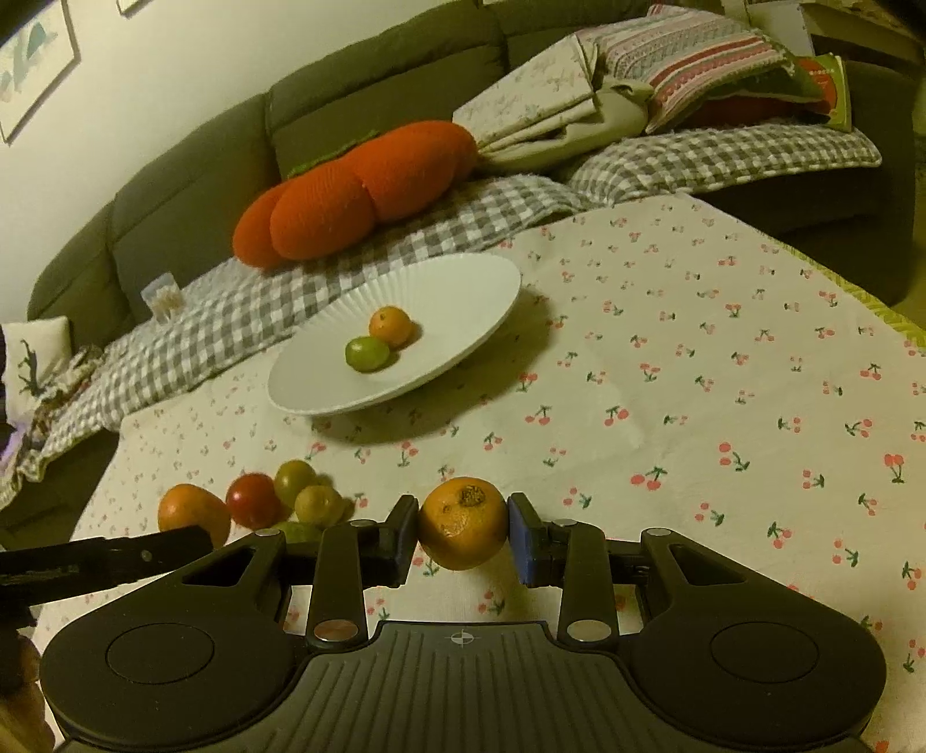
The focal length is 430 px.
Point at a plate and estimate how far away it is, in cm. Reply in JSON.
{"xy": [463, 290], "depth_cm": 35.5}
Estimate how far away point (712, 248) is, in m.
0.30
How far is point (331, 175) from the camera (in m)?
0.43
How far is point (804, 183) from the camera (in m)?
0.41
